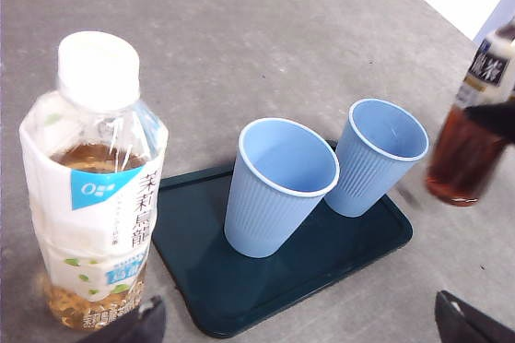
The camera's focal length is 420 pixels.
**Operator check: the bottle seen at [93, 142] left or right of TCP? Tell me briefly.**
My answer: left.

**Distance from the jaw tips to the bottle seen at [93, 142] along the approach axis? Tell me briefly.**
Looks like 0.079 m.

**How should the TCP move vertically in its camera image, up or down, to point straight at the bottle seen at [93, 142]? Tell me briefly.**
Needs to go up.

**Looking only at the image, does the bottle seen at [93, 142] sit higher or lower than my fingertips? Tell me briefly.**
The bottle seen at [93, 142] is higher in the image.

